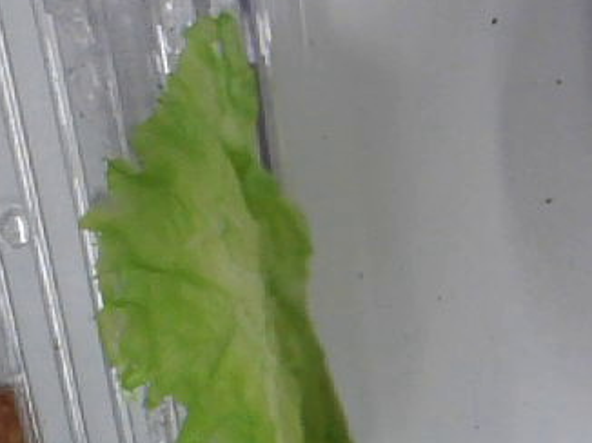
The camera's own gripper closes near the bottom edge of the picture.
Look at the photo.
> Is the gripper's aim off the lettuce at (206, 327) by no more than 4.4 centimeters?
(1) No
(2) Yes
2
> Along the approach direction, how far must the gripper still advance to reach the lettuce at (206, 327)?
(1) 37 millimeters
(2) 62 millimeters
2
